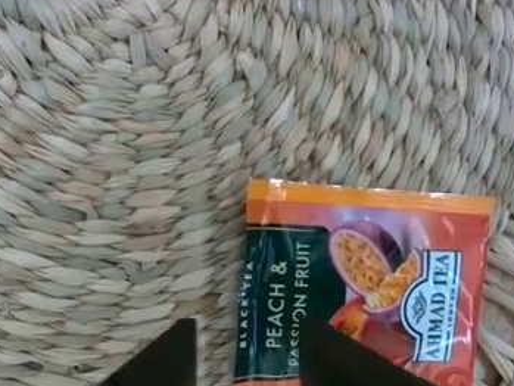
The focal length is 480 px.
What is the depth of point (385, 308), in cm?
12.9
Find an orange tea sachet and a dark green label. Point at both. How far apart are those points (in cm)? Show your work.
Orange tea sachet: at (367, 255), depth ≈ 12.7 cm
Dark green label: at (290, 282), depth ≈ 12.4 cm
Difference across the image ≈ 2.2 cm
Depth difference = 12.7 - 12.4 = 0.3 cm
Total distance = sqrt(difference across the image^2 + depth difference^2) = sqrt(2.2^2 + 0.3^2) = 2.2 cm
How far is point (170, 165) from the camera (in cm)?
12.3
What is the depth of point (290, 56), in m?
0.13
